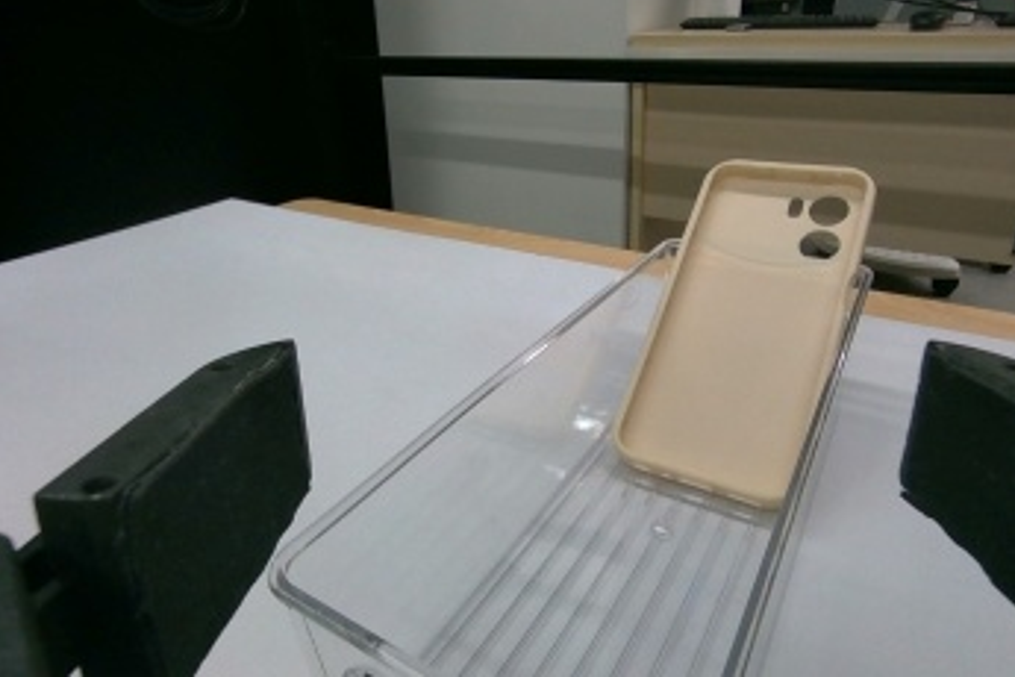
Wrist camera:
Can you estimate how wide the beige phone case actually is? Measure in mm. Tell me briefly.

Maybe 81 millimetres.

